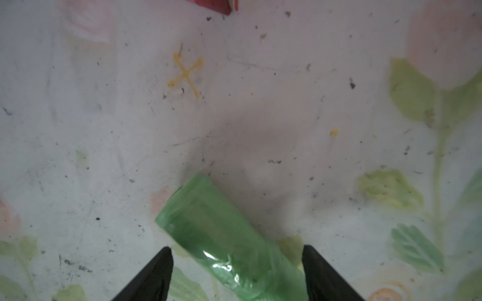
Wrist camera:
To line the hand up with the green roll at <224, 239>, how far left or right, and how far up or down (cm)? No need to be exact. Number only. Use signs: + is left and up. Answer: +1, +1
